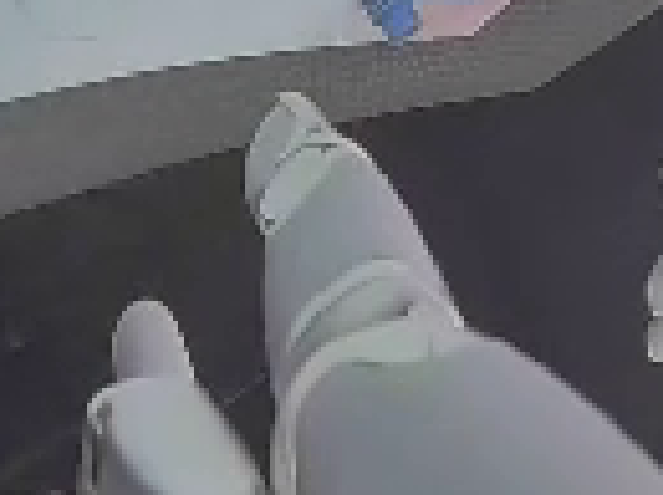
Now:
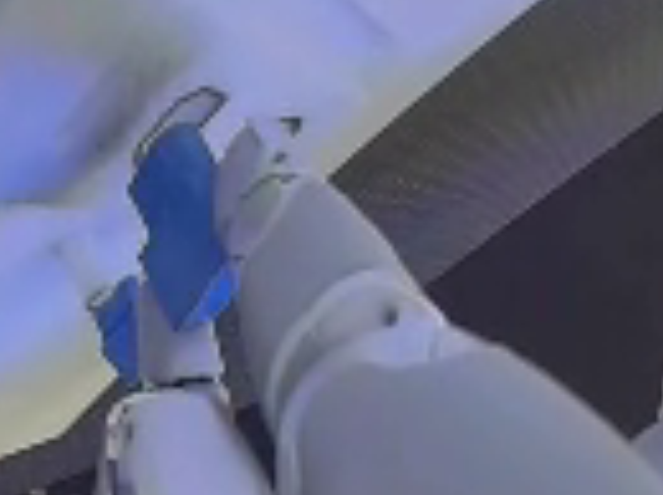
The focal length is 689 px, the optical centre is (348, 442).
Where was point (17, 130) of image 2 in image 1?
out of view
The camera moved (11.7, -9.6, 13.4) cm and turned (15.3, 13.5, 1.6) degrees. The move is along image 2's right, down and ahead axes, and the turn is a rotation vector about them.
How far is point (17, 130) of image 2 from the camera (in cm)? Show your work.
In image 1: out of view, so can't triangulate
Depth by eye ≈ 11.0 cm
